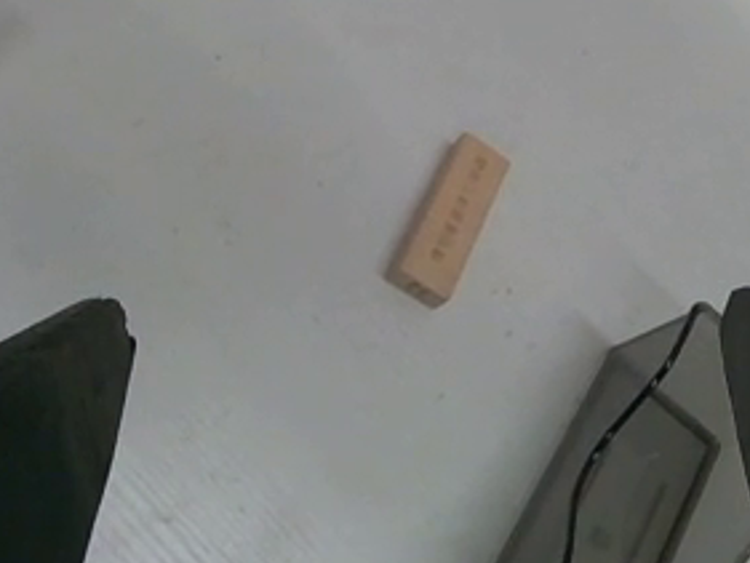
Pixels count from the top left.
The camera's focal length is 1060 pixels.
<question>Which half of a mirrored copy of this photo contains the part of the translucent dark grey plastic container @ (615, 553), left or right?</question>
<answer>left</answer>
<question>Does the translucent dark grey plastic container @ (615, 553) come after or before the image centre in a left-to-right scan?</question>
<answer>after</answer>
